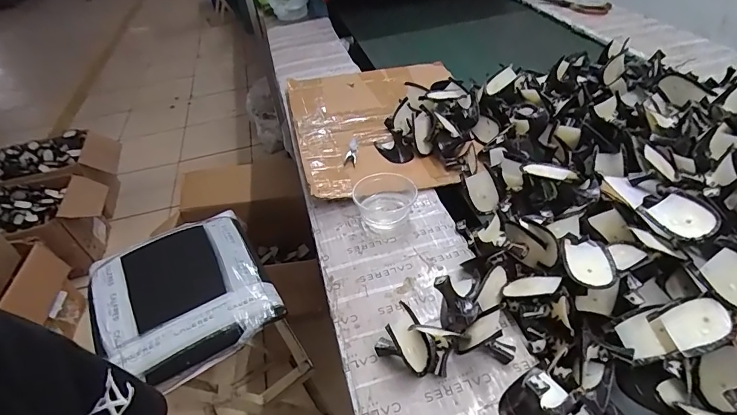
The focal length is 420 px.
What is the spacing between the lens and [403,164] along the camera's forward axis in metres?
0.70

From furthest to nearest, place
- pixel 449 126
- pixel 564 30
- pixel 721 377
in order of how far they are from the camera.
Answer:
1. pixel 564 30
2. pixel 449 126
3. pixel 721 377

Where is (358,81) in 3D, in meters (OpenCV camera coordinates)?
(-0.022, -0.284, 0.948)

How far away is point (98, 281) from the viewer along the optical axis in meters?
0.83

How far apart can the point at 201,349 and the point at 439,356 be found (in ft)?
1.56

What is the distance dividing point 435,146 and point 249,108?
6.071 feet

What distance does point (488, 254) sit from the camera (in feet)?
1.61

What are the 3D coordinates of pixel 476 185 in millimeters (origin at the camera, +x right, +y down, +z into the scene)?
(159, -33, 622)

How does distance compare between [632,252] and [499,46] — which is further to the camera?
[499,46]

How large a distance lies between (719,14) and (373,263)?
73.65 inches

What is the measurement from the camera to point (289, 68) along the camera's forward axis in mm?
1087

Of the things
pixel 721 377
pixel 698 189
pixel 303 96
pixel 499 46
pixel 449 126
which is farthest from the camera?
pixel 499 46

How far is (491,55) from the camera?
126.5 centimetres

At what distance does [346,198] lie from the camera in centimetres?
63.7

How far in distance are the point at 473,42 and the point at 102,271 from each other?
1.14m

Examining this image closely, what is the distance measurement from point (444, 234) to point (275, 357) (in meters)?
0.95

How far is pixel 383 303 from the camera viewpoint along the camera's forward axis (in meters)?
0.51

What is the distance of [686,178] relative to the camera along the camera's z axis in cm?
48.8

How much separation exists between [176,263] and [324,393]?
725 millimetres

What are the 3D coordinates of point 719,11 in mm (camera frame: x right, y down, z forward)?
(1332, -743, 1596)

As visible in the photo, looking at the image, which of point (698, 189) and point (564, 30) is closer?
point (698, 189)

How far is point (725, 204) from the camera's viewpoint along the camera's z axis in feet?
1.56

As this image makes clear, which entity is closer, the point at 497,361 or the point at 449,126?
the point at 497,361
